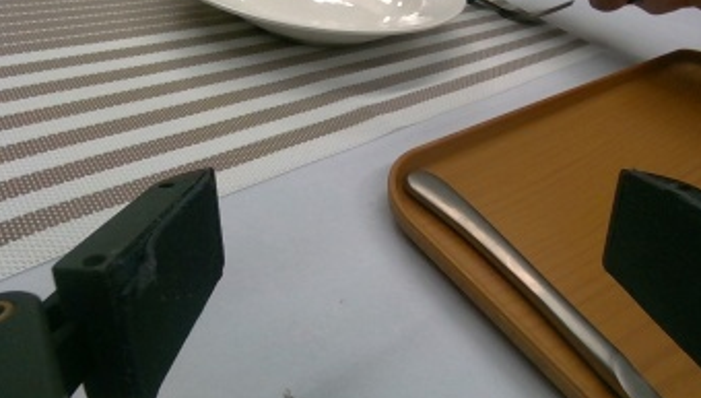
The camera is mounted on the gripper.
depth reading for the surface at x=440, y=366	5.9 inches.
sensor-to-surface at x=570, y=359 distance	6.0 inches.
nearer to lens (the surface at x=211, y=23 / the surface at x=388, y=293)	The surface at x=388, y=293.
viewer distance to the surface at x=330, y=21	12.7 inches.
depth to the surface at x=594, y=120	10.9 inches.
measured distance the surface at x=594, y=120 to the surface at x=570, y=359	7.1 inches.
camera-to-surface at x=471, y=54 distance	13.1 inches.
